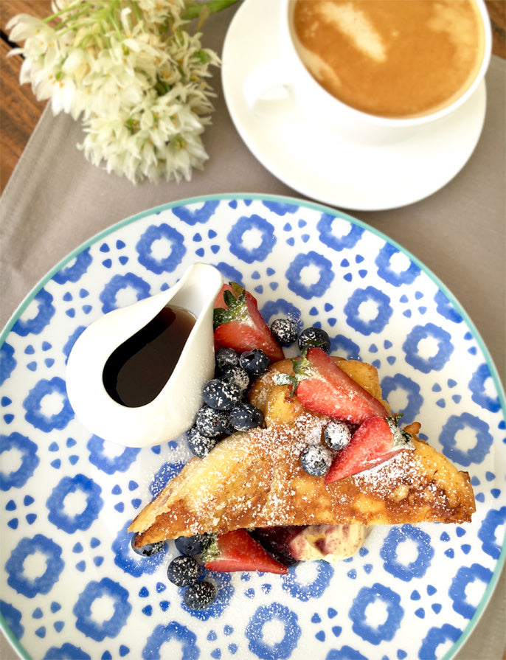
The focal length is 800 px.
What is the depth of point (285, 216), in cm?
40.9
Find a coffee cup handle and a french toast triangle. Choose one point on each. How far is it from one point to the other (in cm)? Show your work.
Coffee cup handle: pixel (267, 84), depth ~ 36.8 cm
French toast triangle: pixel (291, 491), depth ~ 37.8 cm
Offset in the image plane ~ 18.9 cm
Depth offset = 37.8 - 36.8 = 1.0 cm
Straight-line distance = sqrt(offset in the image plane**2 + depth offset**2) = sqrt(18.9**2 + 1.0**2) = 18.9 cm
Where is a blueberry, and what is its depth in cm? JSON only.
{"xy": [220, 394], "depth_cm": 36.5}
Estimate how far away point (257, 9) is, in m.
0.402
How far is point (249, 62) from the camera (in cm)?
40.5
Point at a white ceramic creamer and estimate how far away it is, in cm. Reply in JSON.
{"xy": [177, 384], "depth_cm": 35.2}
